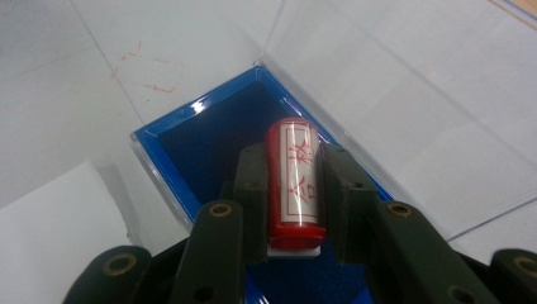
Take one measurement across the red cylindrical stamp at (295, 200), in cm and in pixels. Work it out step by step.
Actual size ≈ 4.5 cm
Edges: (293, 118), (297, 249)
Apparent size = √((297 − 293)² + (249 − 118)²) = 131 px
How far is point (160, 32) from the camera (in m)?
0.196
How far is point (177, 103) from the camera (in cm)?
16.9
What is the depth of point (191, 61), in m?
0.185
